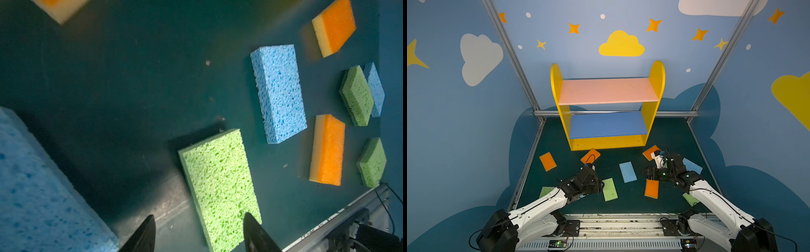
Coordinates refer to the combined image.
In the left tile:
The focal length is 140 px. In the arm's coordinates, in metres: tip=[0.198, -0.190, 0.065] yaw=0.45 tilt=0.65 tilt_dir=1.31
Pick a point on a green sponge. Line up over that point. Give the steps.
Green sponge: pixel (219, 185)
Where the gripper would land: (172, 190)
Gap right in the image ~ 0.044 m
Gap up in the image ~ 0.006 m
Image right, in the arm's axes = (cos(yaw), sin(yaw)) = (cos(0.45), sin(0.45)) = (0.900, 0.435)
Image up, in the arm's axes = (-sin(yaw), cos(yaw)) = (-0.435, 0.900)
Move = gap right * image right + gap up * image up = 0.044 * (0.900, 0.435) + 0.006 * (-0.435, 0.900) = (0.037, 0.025) m
New position = tip + move = (0.198, -0.190) + (0.037, 0.025) = (0.235, -0.165) m
Distance to move = sqrt(0.037**2 + 0.025**2) = 0.045 m
Lined up before the move (within 0.02 m)? 0.045 >= 0.02, so no
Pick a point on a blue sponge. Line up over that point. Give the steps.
Blue sponge: pixel (33, 185)
Where the gripper would land: (172, 190)
Gap right in the image ~ -0.096 m
Gap up in the image ~ 0.023 m
Image right, in the arm's axes = (cos(yaw), sin(yaw)) = (cos(0.45), sin(0.45)) = (0.900, 0.435)
Image up, in the arm's axes = (-sin(yaw), cos(yaw)) = (-0.435, 0.900)
Move = gap right * image right + gap up * image up = -0.096 * (0.900, 0.435) + 0.023 * (-0.435, 0.900) = (-0.096, -0.021) m
New position = tip + move = (0.198, -0.190) + (-0.096, -0.021) = (0.102, -0.211) m
Distance to move = sqrt((-0.096)**2 + (-0.021)**2) = 0.098 m
Lined up before the move (within 0.02 m)? 0.098 >= 0.02, so no
